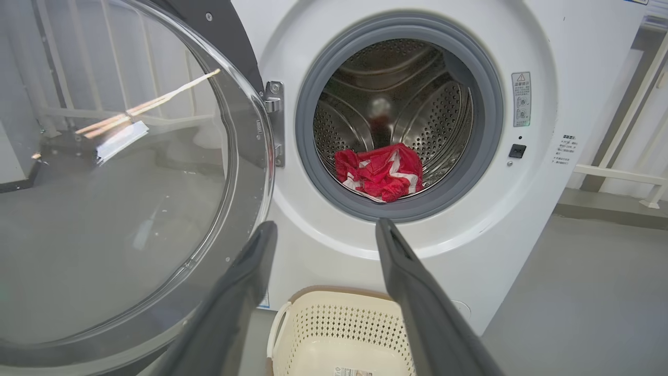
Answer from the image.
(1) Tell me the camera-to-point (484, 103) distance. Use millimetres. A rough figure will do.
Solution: I'd say 360 mm.
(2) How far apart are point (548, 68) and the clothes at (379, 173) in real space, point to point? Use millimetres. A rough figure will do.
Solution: Looks like 311 mm.
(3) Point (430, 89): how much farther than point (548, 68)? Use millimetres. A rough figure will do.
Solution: Looks like 306 mm.
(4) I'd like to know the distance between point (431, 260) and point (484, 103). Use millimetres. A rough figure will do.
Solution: roughly 286 mm
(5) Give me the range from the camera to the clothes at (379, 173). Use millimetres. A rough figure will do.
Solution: 530 mm, roughly.
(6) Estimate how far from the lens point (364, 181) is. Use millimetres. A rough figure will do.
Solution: Estimated at 547 mm.
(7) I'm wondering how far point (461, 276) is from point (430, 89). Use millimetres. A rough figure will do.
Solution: Just about 441 mm.
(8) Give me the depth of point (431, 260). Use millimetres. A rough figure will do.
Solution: 472 mm.
